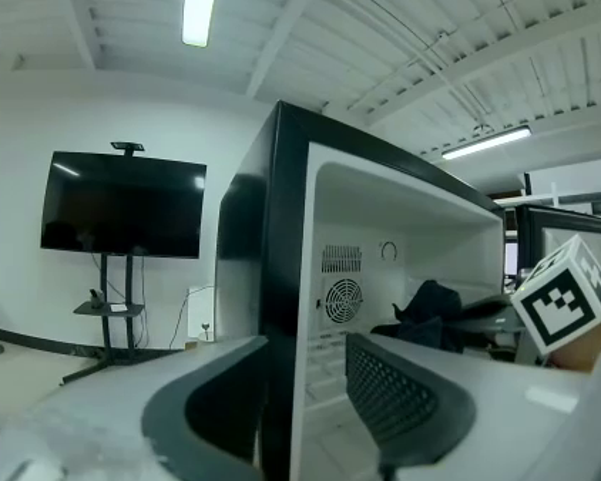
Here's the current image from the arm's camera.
How far is the spot at pixel (249, 406) from me, looking through this camera? Measure in millimeters.

78 millimetres

Ranking the spot at pixel (373, 199) and the spot at pixel (462, 91) by distance from the camera, which comes out farther?

The spot at pixel (462, 91)

Estimate the camera's range to the spot at pixel (363, 289). Measure in millimeters.

403 millimetres

Between the spot at pixel (289, 382) and the spot at pixel (477, 265), how much farther out is the latter? Measure in millimeters.

199 millimetres

Tell me how far into the scene the spot at pixel (328, 224) sits, measured from the camera. Measure in millimeters.

362 millimetres

